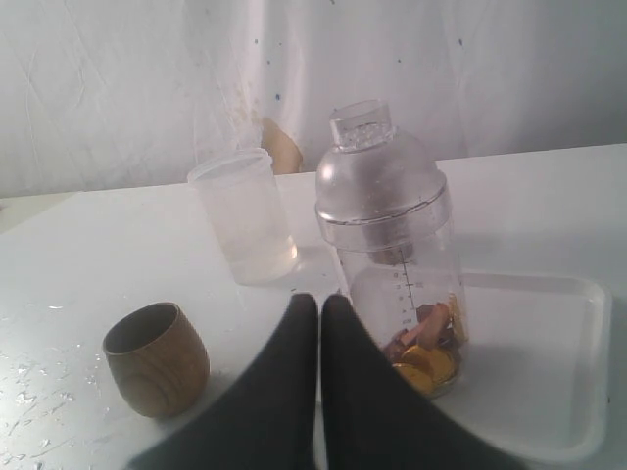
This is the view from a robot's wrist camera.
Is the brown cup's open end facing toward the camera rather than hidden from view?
Yes, its opening is visible.
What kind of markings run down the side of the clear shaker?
A vertical line of small dark markings, like a measuring scale, runs down its side.
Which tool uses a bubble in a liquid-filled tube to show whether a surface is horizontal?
A spirit level uses a bubble in a tube to show whether a surface is horizontal.
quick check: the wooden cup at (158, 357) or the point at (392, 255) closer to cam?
point at (392, 255)
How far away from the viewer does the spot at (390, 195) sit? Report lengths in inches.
11
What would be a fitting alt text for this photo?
A clear cocktail-style shaker with orange and reddish pieces inside stands on a white surface near a brown cup and a translucent container.
